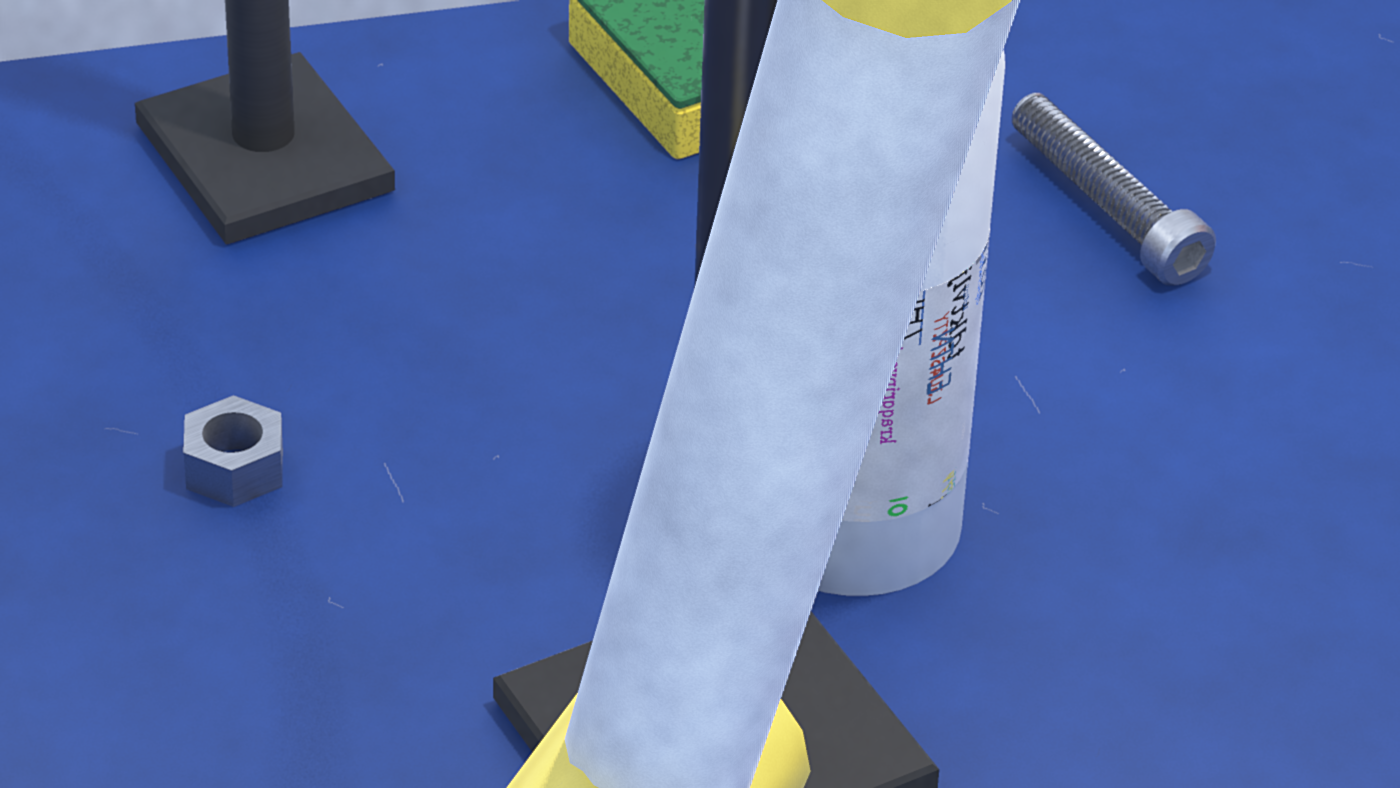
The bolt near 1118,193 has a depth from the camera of 1.86 m.
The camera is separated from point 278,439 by 1.73 m.
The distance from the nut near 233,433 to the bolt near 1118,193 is 0.40 m.
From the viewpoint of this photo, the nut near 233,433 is 1.75 m away.
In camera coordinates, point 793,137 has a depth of 1.14 m.
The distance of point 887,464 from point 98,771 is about 0.32 m.
